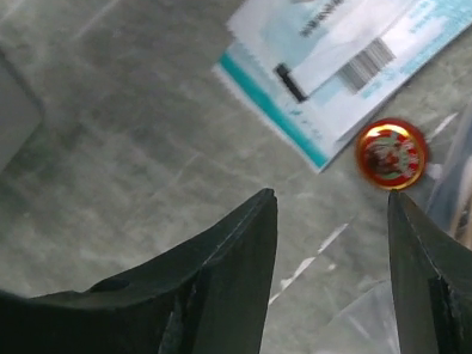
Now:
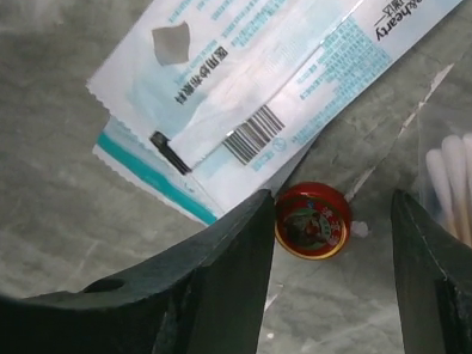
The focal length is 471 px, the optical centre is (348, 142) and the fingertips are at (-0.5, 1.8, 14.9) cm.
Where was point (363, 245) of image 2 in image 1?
[433, 187]
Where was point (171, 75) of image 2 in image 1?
[299, 12]
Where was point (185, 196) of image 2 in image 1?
[285, 118]
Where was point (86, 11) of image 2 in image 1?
out of view
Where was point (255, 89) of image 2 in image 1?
[371, 23]
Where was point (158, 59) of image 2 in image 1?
out of view
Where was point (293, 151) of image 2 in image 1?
[398, 81]
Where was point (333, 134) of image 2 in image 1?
[426, 76]
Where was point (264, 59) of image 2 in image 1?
out of view
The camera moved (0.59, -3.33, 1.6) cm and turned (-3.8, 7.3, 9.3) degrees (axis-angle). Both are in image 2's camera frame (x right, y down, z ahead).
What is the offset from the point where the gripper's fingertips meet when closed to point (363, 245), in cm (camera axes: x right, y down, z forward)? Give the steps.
In image 1: (433, 187)
Lens distortion: small
With the camera's turn undone = (433, 187) rotated by (3.8, -7.3, -9.3) degrees = (376, 146)
Parallax in y = 146 - 245 = -99 px
Pixels from centre = 146 - 142 = 4 px
Depth = (focal length · move down - pixels from centre · move ahead) / parallax = (471 · (-3.33) - 4 · 1.6) / (-99) = (-1568.43 - 6.4) / (-99) = -1574.83 / (-99) = 15.9 cm
Right of the camera = (x - centre x) · depth / focal length = (363 - 348) · 15.9 / 471 = 0.5 cm
Down from the camera = (y - centre y) · depth / focal length = (245 - 142) · 15.9 / 471 = 3.5 cm
Offset = (right, down, depth) - fingertips = (0.5, 3.5, 15.9) - (-0.5, 1.8, 14.9) = (1.0, 1.7, 1.0) cm
Between the fingers? no
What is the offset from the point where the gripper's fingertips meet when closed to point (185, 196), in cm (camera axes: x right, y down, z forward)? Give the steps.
In image 1: (285, 118)
Lens distortion: small
With the camera's turn undone = (285, 118) rotated by (3.8, -7.3, -9.3) degrees = (217, 101)
Parallax in y = 101 - 196 = -95 px
Pixels from centre = 101 - 142 = -41 px
Depth = (focal length · move down - pixels from centre · move ahead) / parallax = (471 · (-3.33) - (-41) · 1.6) / (-95) = (-1568.43 - (-65.6)) / (-95) = -1502.83 / (-95) = 15.8 cm
Right of the camera = (x - centre x) · depth / focal length = (185 - 348) · 15.8 / 471 = -5.5 cm
Down from the camera = (y - centre y) · depth / focal length = (196 - 142) · 15.8 / 471 = 1.8 cm
Offset = (right, down, depth) - fingertips = (-5.5, 1.8, 15.8) - (-0.5, 1.8, 14.9) = (-5.0, 0.0, 0.9) cm
Between the fingers? maybe
